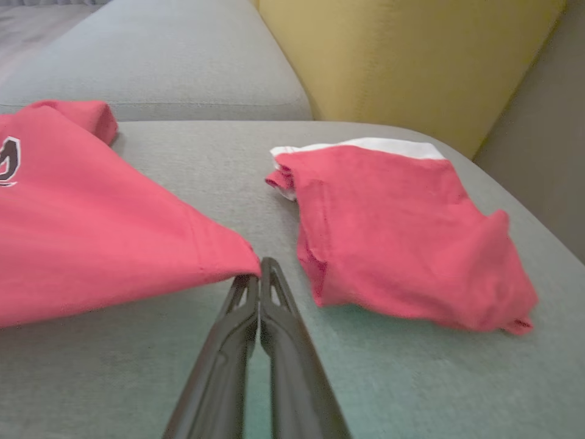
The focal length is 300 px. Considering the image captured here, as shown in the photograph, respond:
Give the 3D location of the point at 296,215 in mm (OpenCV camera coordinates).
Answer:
(3, -3, 235)

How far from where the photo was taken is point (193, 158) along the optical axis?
277 millimetres

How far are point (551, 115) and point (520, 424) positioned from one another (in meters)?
0.557

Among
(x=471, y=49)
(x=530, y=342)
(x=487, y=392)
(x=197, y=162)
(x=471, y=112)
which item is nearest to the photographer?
(x=487, y=392)

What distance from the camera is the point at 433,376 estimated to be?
0.163 metres

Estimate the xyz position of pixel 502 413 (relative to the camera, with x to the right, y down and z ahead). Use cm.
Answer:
(10.9, 10.0, 15.7)

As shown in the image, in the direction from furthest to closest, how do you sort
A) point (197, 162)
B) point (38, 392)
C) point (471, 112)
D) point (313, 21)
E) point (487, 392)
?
point (313, 21)
point (471, 112)
point (197, 162)
point (487, 392)
point (38, 392)

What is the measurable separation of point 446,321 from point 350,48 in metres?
0.489

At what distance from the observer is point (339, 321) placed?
17.5 centimetres

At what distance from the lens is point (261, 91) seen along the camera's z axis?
1.733 ft

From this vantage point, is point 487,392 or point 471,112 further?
point 471,112

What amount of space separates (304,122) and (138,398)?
35.7 cm

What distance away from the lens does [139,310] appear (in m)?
0.155

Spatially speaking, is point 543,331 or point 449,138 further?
point 449,138

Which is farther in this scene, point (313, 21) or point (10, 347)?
point (313, 21)

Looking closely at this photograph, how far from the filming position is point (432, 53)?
486 mm

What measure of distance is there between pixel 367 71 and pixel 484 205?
0.305 metres

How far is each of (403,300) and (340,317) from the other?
0.037m

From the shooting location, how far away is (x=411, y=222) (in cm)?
19.9

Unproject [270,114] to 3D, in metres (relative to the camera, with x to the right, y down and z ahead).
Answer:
(-0.039, -0.178, 0.528)

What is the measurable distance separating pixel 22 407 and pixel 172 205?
0.117 meters

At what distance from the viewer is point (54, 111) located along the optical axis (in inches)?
8.11

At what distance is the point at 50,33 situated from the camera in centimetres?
186.1
